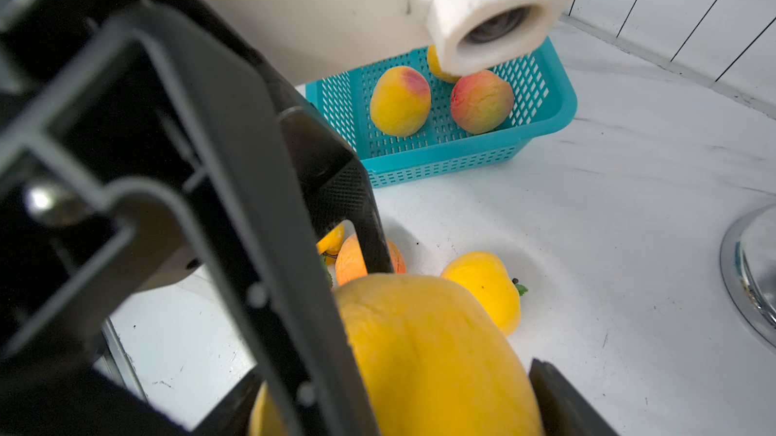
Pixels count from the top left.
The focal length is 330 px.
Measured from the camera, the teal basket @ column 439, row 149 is 12.1 inches away.
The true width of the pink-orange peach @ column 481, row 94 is 2.7 inches.
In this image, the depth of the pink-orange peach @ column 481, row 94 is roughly 14.4 inches.
